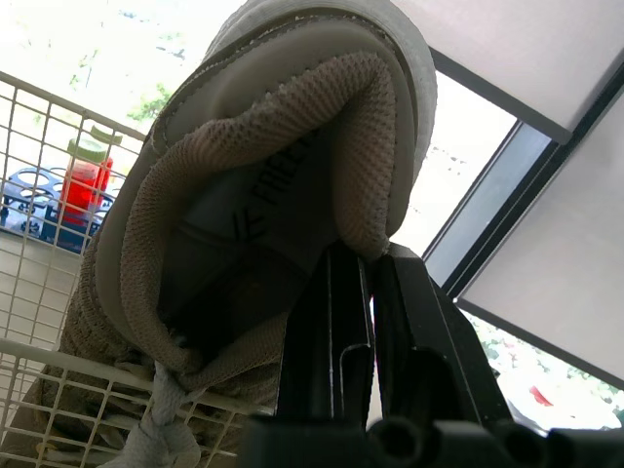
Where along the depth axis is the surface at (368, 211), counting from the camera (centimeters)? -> 7.4 centimeters
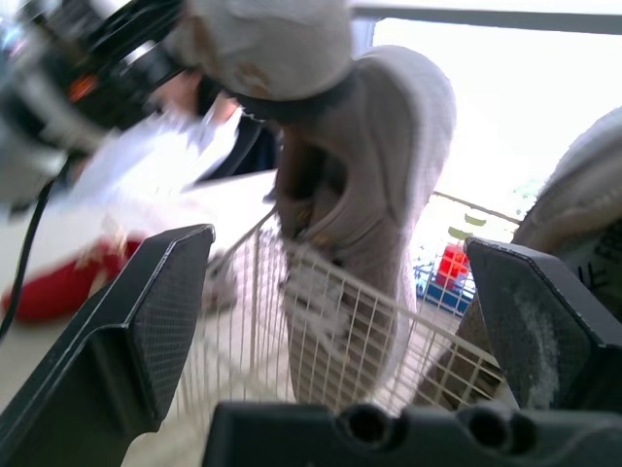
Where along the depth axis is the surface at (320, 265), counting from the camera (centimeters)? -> 24.2 centimeters
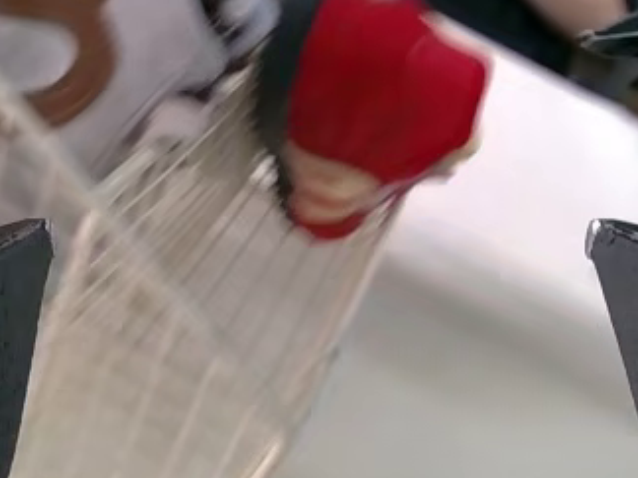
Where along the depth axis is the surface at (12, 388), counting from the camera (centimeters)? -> 8.5 centimeters
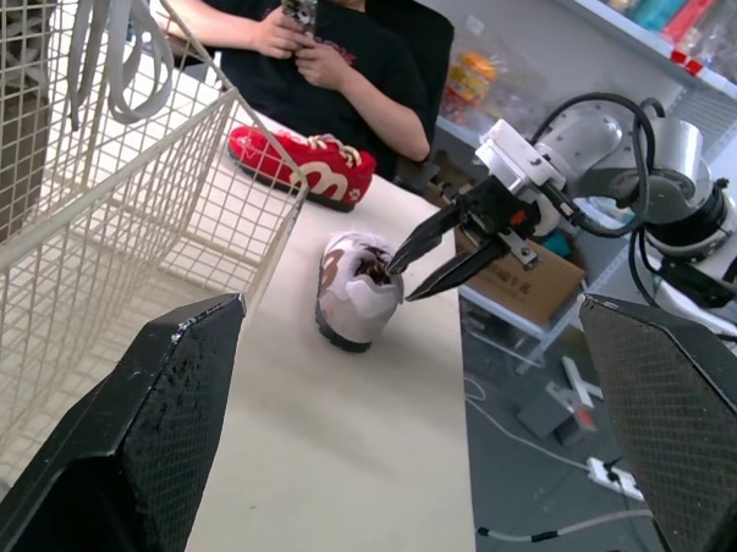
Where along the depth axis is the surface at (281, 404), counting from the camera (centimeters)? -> 31.2 centimeters
